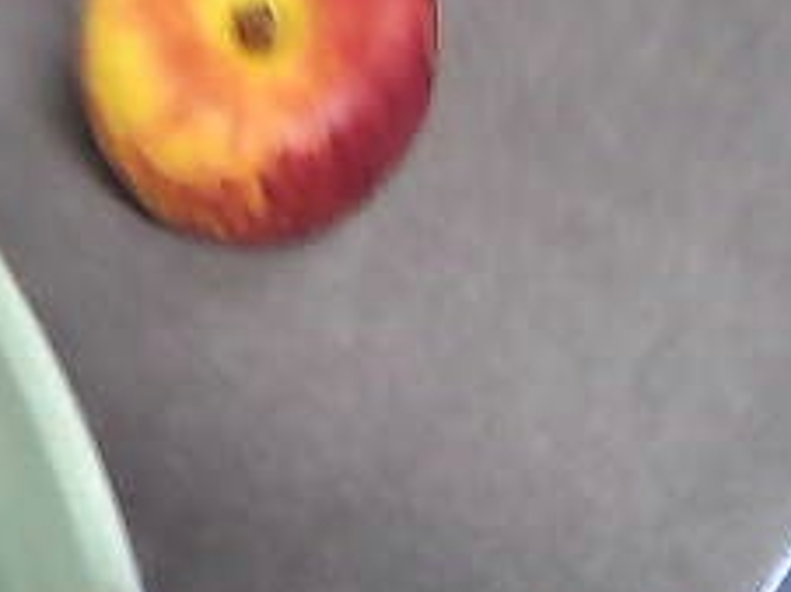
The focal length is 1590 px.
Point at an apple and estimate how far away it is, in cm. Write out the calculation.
Position in the image: (257, 8)
Edge pixels: (82, 52), (435, 52)
Apparent span = 435 - 82 = 353 px
Actual span ≈ 7.1 cm
Distance = focal length * actual span / apparent span = 1590 * 7.1 / 353 = 32.0 cm
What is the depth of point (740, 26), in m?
0.349
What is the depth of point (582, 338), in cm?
33.9
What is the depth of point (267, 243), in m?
0.348
